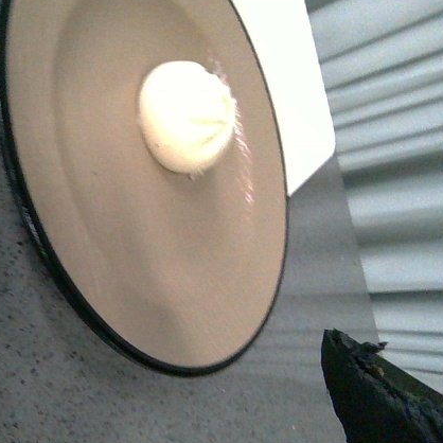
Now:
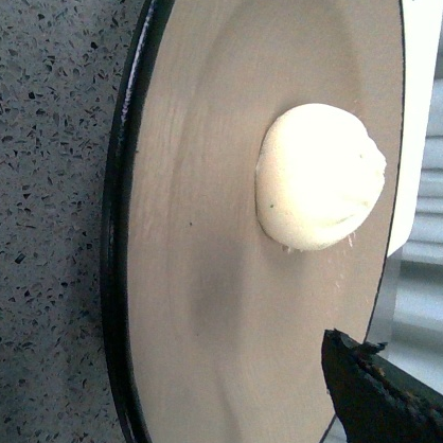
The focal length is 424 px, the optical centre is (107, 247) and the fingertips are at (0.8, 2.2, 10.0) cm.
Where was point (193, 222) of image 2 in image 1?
[96, 172]
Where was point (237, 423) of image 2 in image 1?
[184, 309]
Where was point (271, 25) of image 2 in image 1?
[112, 16]
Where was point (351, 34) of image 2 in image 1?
[182, 5]
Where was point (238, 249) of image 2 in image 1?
[146, 187]
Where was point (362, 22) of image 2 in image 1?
out of view
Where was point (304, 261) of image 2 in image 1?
[212, 183]
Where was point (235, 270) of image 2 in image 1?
[149, 202]
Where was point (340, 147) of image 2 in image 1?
[189, 89]
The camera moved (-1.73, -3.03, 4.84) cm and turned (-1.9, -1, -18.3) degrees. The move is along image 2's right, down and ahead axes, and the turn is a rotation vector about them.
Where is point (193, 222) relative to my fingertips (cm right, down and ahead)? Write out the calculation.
Same point in image 1: (96, 172)
Lens distortion: small
With the camera's turn undone = (96, 172) rotated by (1.9, 1, 18.3) degrees = (130, 159)
Parallax in x = 130 - 193 = -63 px
Pixels from centre = 130 - 107 = 23 px
Depth = (focal length * move right - pixels from centre * move ahead) / parallax = (424 * (-1.73) - 23 * 4.84) / (-63) = (-733.52 - 111.32) / (-63) = -844.84 / (-63) = 13.4 cm
Right of the camera = (x - centre x) * depth / focal length = (193 - 107) * 13.4 / 424 = 2.7 cm
Down from the camera = (y - centre y) * depth / focal length = (222 - 247) * 13.4 / 424 = -0.8 cm
From the fingertips = (right, down, depth) - fingertips = (2.7, -0.8, 13.4) - (0.8, 2.2, 10.0) = (1.9, -3.0, 3.4) cm
Between the fingers? no
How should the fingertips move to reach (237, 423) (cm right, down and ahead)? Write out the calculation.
Same point in image 1: (184, 309)
Lens distortion: small
With the camera's turn undone = (184, 309) rotated by (1.9, 1, 18.3) degrees = (170, 317)
Parallax in y = 317 - 423 = -106 px
Pixels from centre = 317 - 247 = 70 px
Depth = (focal length * move down - pixels from centre * move ahead) / parallax = (424 * (-3.03) - 70 * 4.84) / (-106) = (-1284.72 - 338.8) / (-106) = -1623.52 / (-106) = 15.3 cm
Right of the camera = (x - centre x) * depth / focal length = (237 - 107) * 15.3 / 424 = 4.7 cm
Down from the camera = (y - centre y) * depth / focal length = (423 - 247) * 15.3 / 424 = 6.4 cm
From the fingertips = (right, down, depth) - fingertips = (4.7, 6.4, 15.3) - (0.8, 2.2, 10.0) = (3.9, 4.2, 5.3) cm
Between the fingers? no
